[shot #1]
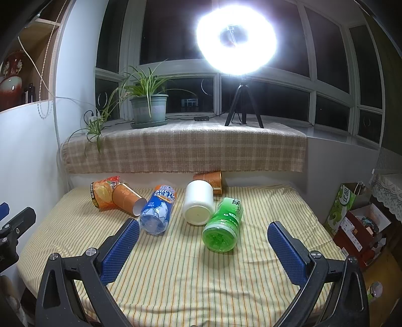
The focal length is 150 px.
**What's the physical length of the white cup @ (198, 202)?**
roughly 4.5 inches

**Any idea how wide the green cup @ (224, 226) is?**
roughly 2.3 inches

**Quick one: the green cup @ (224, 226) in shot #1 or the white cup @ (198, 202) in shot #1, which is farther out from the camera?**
the white cup

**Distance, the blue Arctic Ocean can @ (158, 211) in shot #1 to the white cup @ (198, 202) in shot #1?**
roughly 3.4 inches

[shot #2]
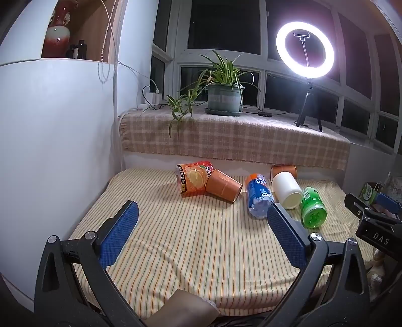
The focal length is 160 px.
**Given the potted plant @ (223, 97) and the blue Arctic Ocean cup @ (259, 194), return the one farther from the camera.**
the potted plant

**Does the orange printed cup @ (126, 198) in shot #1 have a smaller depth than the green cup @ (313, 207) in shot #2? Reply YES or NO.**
NO

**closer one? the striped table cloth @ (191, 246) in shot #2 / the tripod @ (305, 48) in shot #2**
the striped table cloth

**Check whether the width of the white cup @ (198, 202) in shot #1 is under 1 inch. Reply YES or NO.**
NO

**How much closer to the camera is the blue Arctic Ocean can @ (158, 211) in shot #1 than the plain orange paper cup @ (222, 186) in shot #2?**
3.5 inches

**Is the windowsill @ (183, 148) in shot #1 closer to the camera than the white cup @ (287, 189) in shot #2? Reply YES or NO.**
NO

